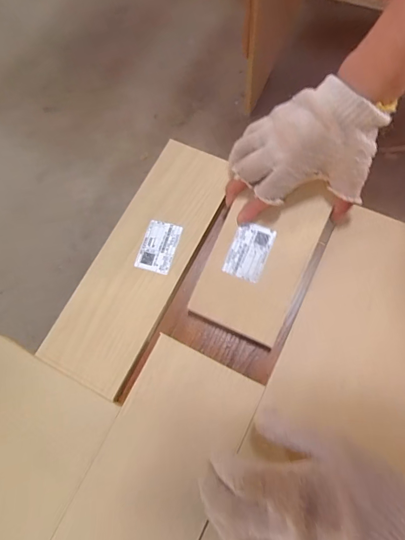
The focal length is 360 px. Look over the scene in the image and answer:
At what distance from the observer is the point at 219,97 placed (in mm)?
1152

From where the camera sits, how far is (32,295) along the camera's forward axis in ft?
3.56

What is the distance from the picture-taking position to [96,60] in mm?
1283

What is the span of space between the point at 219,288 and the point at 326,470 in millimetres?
191

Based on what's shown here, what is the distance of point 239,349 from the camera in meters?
0.38

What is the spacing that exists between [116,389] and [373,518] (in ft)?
0.79

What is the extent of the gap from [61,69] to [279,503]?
1442 mm

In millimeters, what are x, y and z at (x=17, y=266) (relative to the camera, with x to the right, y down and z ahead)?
(-578, -11, 1114)

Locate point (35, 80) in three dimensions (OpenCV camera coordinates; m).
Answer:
(-0.581, -0.661, 1.239)

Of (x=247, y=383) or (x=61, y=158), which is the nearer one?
(x=247, y=383)

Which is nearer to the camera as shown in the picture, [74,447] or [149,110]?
[74,447]

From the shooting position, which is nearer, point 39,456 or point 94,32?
point 39,456

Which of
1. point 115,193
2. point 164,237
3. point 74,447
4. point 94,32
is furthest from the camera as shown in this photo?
point 94,32

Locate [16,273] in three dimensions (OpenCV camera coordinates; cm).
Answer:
(-57.7, 1.2, 110.1)

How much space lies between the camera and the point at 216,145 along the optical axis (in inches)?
45.61

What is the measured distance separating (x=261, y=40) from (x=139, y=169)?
0.49 m

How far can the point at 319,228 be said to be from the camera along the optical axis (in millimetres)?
372

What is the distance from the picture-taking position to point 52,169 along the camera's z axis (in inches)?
45.96

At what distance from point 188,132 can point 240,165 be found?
0.86 meters

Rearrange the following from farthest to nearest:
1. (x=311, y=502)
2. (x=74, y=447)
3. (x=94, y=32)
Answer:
(x=94, y=32)
(x=74, y=447)
(x=311, y=502)

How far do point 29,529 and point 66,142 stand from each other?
1.10 m

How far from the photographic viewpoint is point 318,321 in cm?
37.4

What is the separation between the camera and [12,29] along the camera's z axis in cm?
127.7
